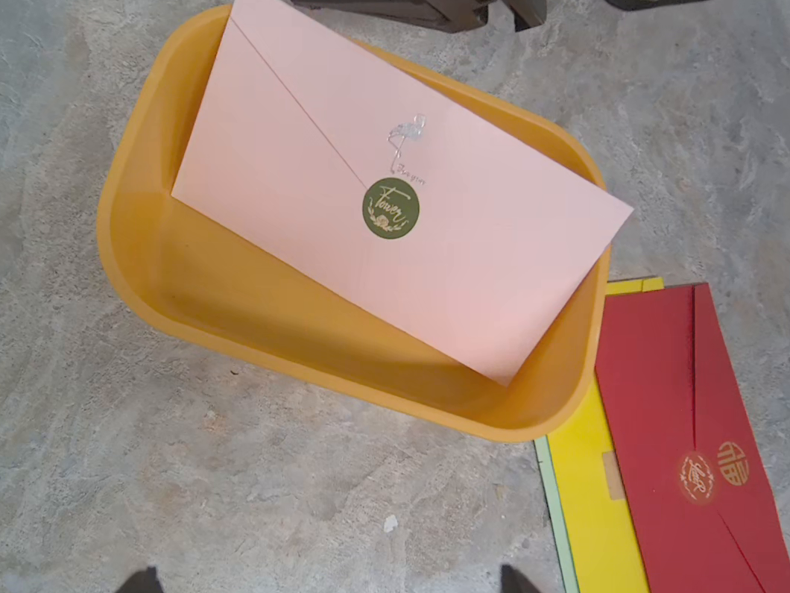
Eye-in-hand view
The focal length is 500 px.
In the frame, is the pink envelope near (448,229) to the right or to the left of the red envelope near (691,468)?
A: left B: right
=> A
Given that the shallow yellow plastic tray near (194,278) won't move, must the red envelope near (691,468) go left or right to reach it?
A: right B: left
=> B
Which way does the pink envelope near (448,229) have to go in the picture to reach the red envelope near (691,468)? Up or down?
A: up B: down
=> B
